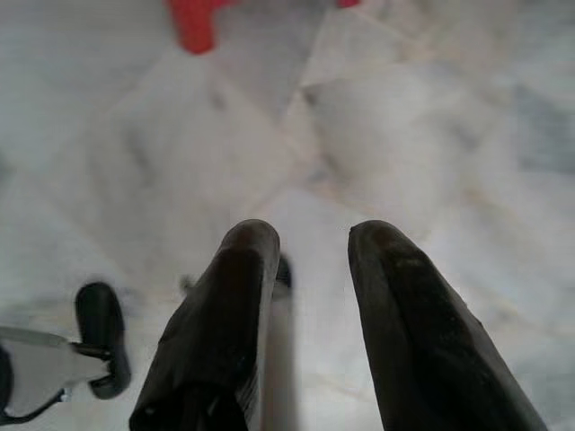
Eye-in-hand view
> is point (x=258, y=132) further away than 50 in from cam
no
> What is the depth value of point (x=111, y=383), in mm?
515 mm
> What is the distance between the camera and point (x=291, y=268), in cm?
62.8 cm
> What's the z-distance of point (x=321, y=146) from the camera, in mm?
632 mm
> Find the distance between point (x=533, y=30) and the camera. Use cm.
83.8 cm
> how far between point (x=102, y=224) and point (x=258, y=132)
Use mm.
314 mm
